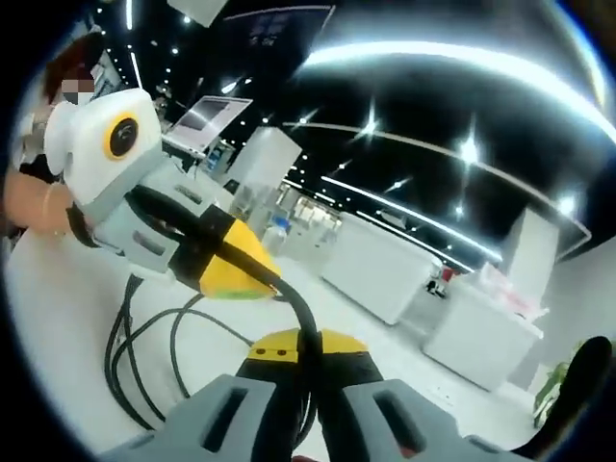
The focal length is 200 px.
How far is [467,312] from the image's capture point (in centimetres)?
42.9

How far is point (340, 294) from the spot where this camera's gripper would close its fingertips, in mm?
630

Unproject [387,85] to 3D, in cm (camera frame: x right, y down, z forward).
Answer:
(93.8, -194.9, 207.9)

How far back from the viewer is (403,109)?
7.596 ft

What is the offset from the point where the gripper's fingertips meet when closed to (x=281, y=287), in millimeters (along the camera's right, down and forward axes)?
(-33, -21, -7)

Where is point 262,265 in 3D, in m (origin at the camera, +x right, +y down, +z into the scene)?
(-0.035, 0.022, 0.127)

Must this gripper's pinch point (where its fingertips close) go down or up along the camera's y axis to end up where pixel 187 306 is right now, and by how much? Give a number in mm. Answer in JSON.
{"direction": "down", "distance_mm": 39}

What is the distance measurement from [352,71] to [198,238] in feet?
10.059

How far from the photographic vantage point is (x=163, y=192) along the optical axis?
11.2cm

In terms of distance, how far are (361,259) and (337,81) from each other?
2963mm

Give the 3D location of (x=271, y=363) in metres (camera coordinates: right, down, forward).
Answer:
(-0.018, 0.053, 0.069)

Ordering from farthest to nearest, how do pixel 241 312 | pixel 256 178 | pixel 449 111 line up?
pixel 256 178, pixel 449 111, pixel 241 312

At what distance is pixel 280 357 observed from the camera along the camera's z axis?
74 mm

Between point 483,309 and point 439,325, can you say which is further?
point 439,325

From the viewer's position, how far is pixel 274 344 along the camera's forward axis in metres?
0.085

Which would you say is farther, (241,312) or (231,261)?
(241,312)

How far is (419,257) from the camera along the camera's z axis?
1.929 ft

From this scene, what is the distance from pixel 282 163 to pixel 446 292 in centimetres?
467.5

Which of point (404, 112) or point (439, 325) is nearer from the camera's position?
point (439, 325)

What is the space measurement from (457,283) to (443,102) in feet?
8.024

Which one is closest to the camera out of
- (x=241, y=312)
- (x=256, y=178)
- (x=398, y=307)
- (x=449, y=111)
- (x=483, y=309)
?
(x=241, y=312)

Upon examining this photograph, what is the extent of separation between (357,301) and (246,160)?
4518 mm

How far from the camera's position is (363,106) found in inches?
107.16

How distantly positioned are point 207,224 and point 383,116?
332.7cm

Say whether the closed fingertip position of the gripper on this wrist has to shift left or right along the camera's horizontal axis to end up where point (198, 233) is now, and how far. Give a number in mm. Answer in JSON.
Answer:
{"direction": "left", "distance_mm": 89}

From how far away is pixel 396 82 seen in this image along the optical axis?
76.84 inches

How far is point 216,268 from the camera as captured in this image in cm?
10.9
